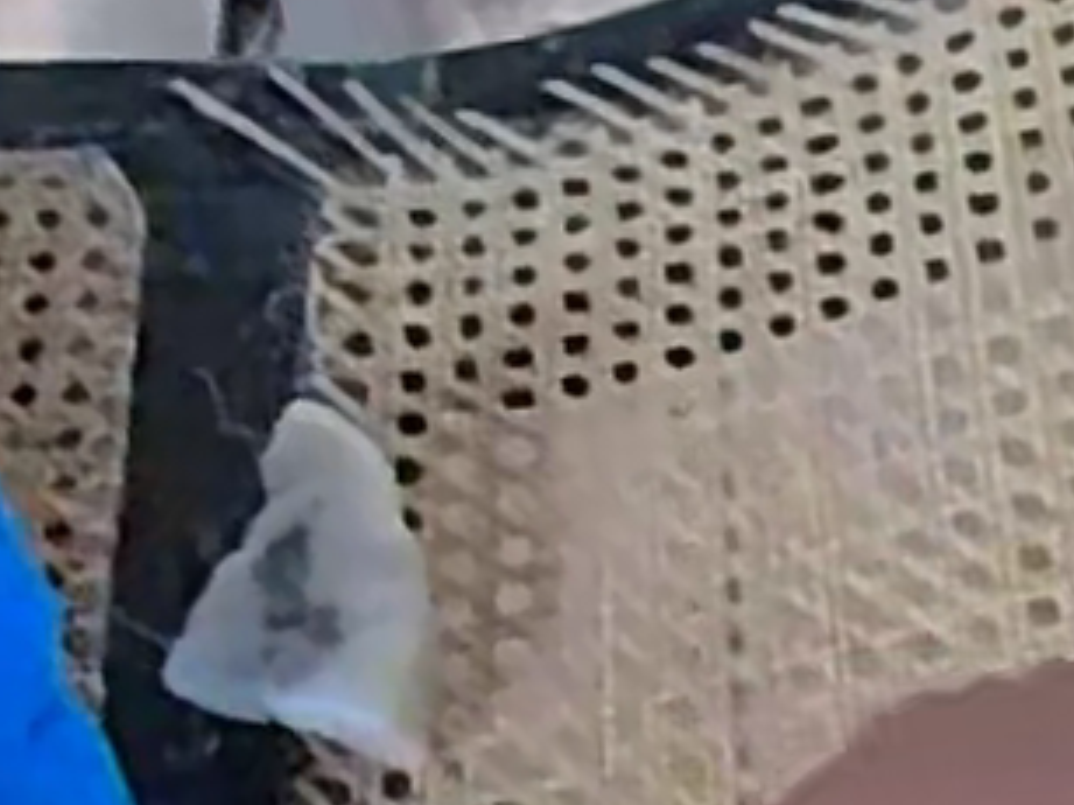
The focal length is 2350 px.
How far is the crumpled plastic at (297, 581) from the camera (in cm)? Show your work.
Edges: (306, 393), (306, 739)
Physical size ≈ 7.3 cm
Size in the image = 739 - 393 = 346 px
Depth = focal length * physical size / size in the image = 2350 * 7.3 / 346 = 49.6 cm
